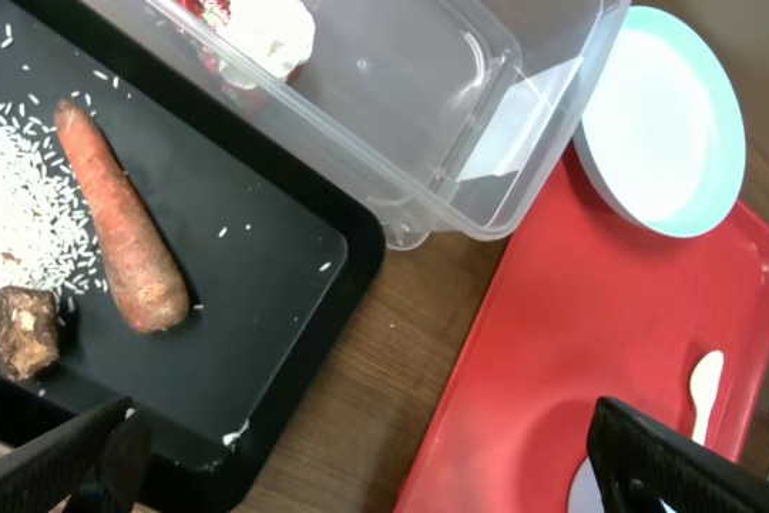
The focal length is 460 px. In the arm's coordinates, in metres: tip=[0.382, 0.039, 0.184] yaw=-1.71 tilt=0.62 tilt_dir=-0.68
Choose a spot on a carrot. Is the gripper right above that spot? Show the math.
Carrot: at (141, 268)
Going straight down, the gripper lands at: (254, 332)
Offset right in the picture ≈ -0.060 m
Offset up in the picture ≈ 0.035 m
Picture right, in the arm's axes = (cos(yaw), sin(yaw)) = (cos(-1.71), sin(-1.71)) = (-0.139, -0.990)
Picture up, in the arm's axes = (-sin(yaw), cos(yaw)) = (0.990, -0.139)
Move = offset right × picture right + offset up × picture up = -0.060 × (-0.139, -0.990) + 0.035 × (0.990, -0.139) = (0.043, 0.055) m
Target = tip + move = (0.382, 0.039) + (0.043, 0.055) = (0.425, 0.094) m
Length of the move = √(0.043² + 0.055²) = 0.070 m
Lined up (within 0.02 m)? 0.070 ≥ 0.02, so no
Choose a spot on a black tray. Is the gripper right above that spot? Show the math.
Black tray: at (220, 372)
Going straight down, the gripper lands at: (254, 332)
Offset right in the picture ≈ -0.020 m
Offset up in the picture ≈ -0.024 m
Picture right, in the arm's axes = (cos(yaw), sin(yaw)) = (cos(-1.71), sin(-1.71)) = (-0.139, -0.990)
Picture up, in the arm's axes = (-sin(yaw), cos(yaw)) = (0.990, -0.139)
Move = offset right × picture right + offset up × picture up = -0.020 × (-0.139, -0.990) + (-0.024) × (0.990, -0.139) = (-0.021, 0.023) m
Target = tip + move = (0.382, 0.039) + (-0.021, 0.023) = (0.361, 0.062) m
Length of the move = √((-0.021)² + 0.023²) = 0.031 m
Lined up (within 0.02 m)? 0.031 ≥ 0.02, so no
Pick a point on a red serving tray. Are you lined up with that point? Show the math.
Red serving tray: at (615, 299)
Going straight down, the gripper lands at: (254, 332)
Offset right in the picture ≈ 0.289 m
Offset up in the picture ≈ 0.019 m
Picture right, in the arm's axes = (cos(yaw), sin(yaw)) = (cos(-1.71), sin(-1.71)) = (-0.139, -0.990)
Picture up, in the arm's axes = (-sin(yaw), cos(yaw)) = (0.990, -0.139)
Move = offset right × picture right + offset up × picture up = 0.289 × (-0.139, -0.990) + 0.019 × (0.990, -0.139) = (-0.021, -0.289) m
Target = tip + move = (0.382, 0.039) + (-0.021, -0.289) = (0.361, -0.250) m
Length of the move = √((-0.021)² + (-0.289)²) = 0.290 m
Lined up (within 0.02 m)? 0.290 ≥ 0.02, so no
